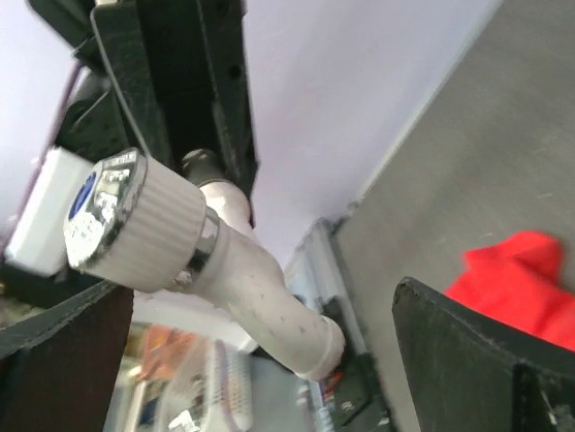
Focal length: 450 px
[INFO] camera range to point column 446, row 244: 0.541 m
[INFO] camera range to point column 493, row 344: 0.087 m
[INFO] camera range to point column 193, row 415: 0.982 m
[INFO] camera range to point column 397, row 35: 0.736 m
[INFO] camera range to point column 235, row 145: 0.229 m
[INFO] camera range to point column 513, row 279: 0.404 m
